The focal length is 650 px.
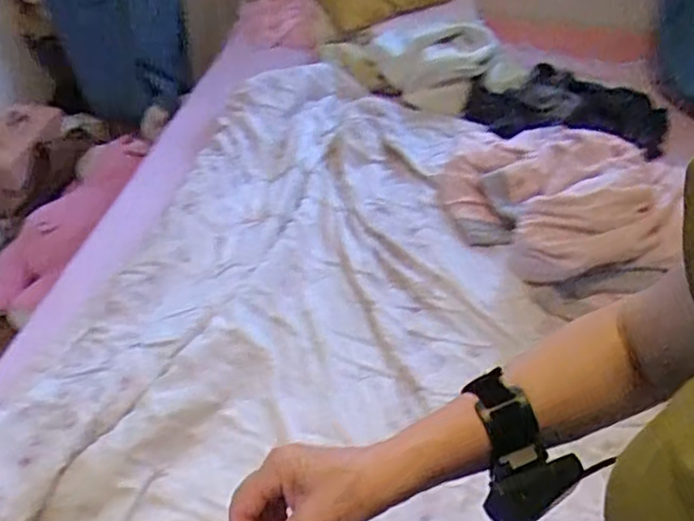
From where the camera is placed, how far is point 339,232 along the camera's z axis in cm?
132.9

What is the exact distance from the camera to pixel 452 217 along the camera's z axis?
1.350 meters

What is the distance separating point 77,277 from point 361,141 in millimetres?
714

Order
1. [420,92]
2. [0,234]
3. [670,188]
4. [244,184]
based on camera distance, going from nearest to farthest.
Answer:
[670,188], [244,184], [420,92], [0,234]

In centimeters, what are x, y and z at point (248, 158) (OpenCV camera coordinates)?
(-22.1, -22.8, 144.7)

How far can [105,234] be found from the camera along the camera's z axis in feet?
4.189

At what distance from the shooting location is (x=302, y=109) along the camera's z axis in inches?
63.06

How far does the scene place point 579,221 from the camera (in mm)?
1179

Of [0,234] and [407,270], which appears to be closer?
[407,270]

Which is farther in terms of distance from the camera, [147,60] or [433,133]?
[147,60]

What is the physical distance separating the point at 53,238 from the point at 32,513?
98.8cm

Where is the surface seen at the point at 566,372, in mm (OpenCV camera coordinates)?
(157, 80, 464)

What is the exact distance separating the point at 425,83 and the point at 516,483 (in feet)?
4.703

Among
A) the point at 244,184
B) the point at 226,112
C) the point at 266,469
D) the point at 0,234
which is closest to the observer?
the point at 266,469

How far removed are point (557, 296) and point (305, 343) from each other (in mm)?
479

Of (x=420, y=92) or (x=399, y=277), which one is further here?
(x=420, y=92)

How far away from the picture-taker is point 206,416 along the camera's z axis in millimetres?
977

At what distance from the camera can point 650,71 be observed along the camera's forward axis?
1870mm

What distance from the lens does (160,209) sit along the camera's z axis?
1.337 metres

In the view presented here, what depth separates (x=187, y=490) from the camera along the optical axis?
917 millimetres

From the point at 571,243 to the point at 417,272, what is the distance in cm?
29.3

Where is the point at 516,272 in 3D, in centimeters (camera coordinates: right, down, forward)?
(32.6, 2.3, 124.0)

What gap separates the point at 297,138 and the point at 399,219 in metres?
0.328
